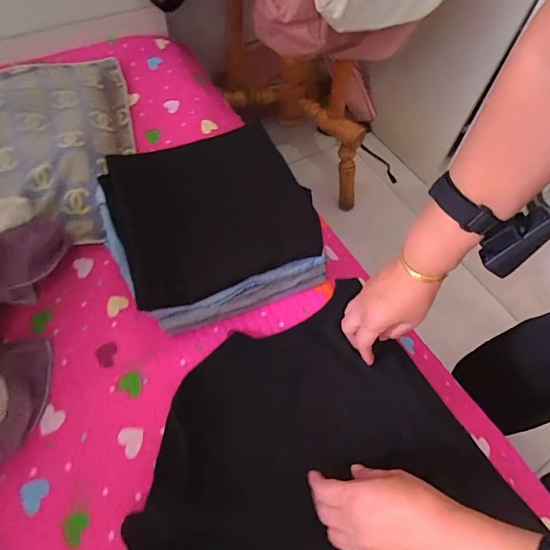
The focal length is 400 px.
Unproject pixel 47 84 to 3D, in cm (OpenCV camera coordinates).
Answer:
(-39.7, -33.2, 69.8)

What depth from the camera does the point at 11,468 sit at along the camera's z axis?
44.8 cm

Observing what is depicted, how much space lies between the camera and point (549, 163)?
12.46 inches

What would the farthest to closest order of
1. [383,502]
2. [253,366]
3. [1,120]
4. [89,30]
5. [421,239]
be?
[89,30] > [1,120] > [253,366] > [421,239] > [383,502]

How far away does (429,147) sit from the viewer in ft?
5.134

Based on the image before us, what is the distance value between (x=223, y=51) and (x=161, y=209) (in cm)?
66.8

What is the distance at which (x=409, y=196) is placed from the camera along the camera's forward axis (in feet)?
4.074

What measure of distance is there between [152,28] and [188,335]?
71.8cm

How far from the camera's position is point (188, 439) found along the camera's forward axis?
1.499ft

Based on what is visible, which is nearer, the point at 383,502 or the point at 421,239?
the point at 383,502

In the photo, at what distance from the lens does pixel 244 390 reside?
0.495 m

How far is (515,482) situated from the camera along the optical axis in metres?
0.511

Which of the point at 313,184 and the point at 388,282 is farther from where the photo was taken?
the point at 313,184

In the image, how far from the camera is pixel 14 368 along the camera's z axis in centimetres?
48.5

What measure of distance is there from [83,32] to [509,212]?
2.972 ft

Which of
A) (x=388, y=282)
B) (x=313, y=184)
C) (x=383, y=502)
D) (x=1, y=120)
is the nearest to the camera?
(x=383, y=502)

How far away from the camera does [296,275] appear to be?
1.795 feet

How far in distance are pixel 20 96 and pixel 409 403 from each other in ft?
2.454

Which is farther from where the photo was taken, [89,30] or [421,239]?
[89,30]

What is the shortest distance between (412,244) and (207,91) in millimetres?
595

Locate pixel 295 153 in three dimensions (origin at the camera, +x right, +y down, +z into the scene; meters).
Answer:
(0.066, -0.404, 1.329)

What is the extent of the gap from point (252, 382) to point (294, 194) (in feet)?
0.831

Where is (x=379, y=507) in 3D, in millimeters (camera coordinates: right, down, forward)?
(89, 198, 342)
